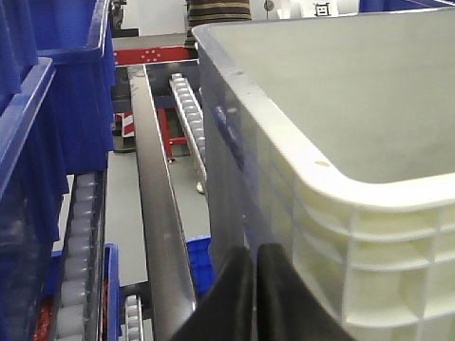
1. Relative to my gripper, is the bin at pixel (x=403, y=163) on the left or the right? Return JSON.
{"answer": "right"}
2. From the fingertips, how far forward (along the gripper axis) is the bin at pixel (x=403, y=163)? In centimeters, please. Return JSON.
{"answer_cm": 33.2}
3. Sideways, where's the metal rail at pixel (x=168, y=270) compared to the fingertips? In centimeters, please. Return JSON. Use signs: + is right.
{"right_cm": -7.0}
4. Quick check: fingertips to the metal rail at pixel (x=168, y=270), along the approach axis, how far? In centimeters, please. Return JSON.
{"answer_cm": 24.2}
